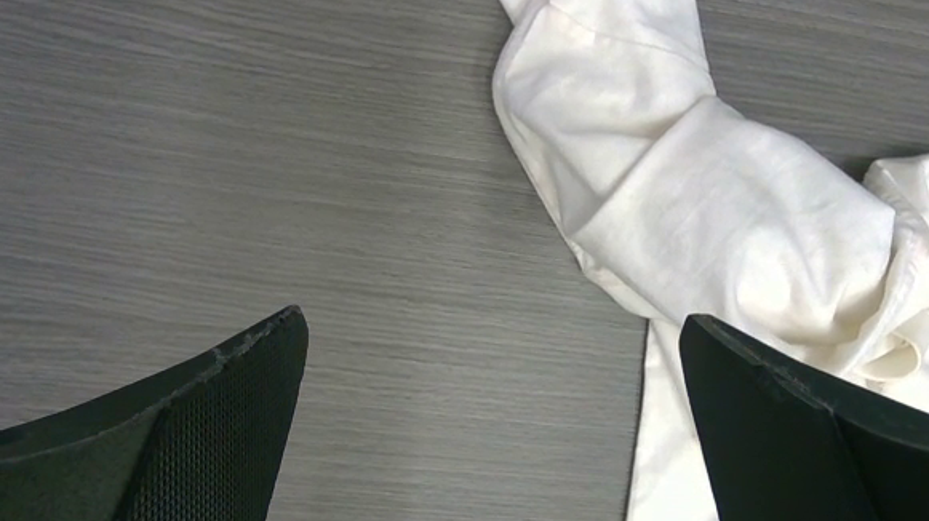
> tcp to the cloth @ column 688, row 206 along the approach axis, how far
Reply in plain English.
It's 3.7 inches.
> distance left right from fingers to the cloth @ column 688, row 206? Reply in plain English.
3.0 inches to the right or so.
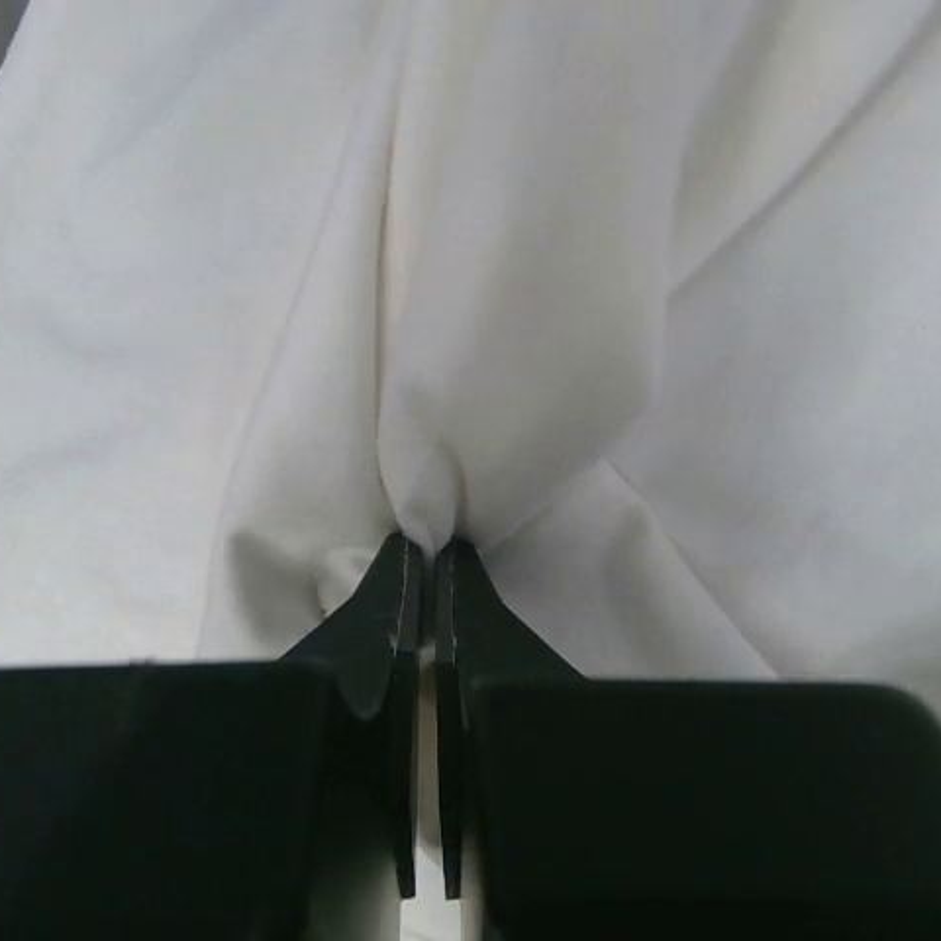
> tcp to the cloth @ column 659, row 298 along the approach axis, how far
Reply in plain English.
It's 1.1 inches.
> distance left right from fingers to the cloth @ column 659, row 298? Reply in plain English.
1.6 inches to the right or so.
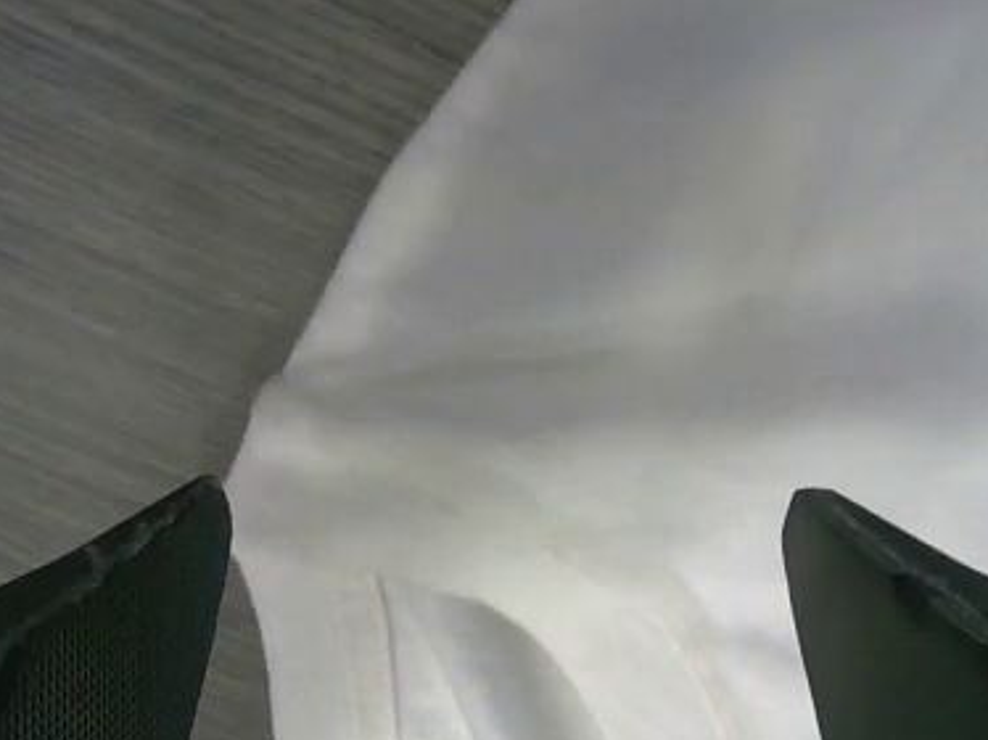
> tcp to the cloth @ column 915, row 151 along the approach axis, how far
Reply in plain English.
It's 1.8 inches.
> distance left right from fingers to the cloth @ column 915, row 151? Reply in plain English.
2.4 inches to the right or so.
